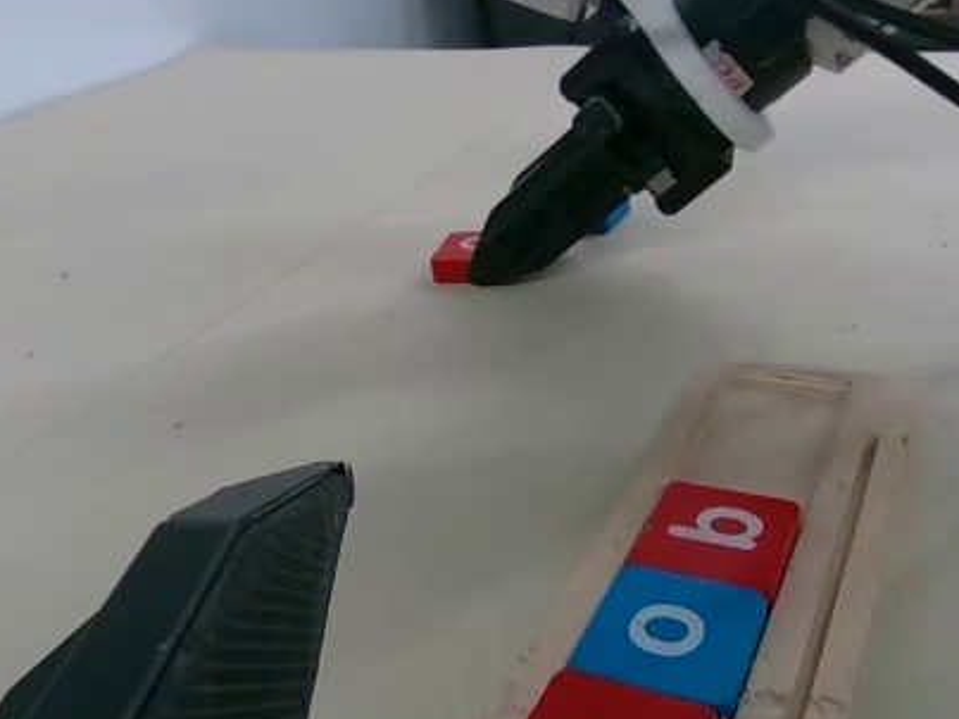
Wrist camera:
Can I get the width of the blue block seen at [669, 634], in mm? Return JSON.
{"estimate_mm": 33}
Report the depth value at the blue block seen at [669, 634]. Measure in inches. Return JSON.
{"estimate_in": 7}
